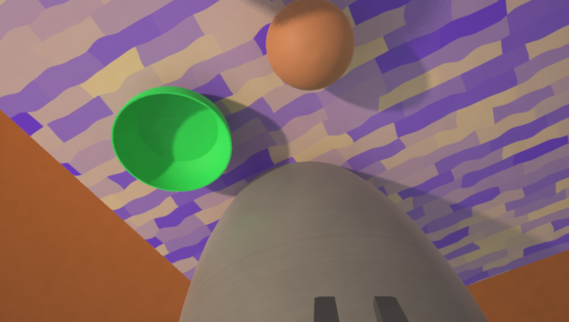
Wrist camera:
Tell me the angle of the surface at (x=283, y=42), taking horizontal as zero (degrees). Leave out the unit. 48
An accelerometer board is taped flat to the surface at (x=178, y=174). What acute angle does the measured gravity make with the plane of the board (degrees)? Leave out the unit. 28
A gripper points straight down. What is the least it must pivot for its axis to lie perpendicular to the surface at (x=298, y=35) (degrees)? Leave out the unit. 36
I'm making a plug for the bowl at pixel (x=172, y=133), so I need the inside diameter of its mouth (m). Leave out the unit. 0.08
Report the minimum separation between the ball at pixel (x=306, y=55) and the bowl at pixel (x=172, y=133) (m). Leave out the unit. 0.05
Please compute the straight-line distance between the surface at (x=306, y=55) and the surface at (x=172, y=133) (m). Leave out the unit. 0.13
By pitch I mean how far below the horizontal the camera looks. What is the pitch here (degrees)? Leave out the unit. 56
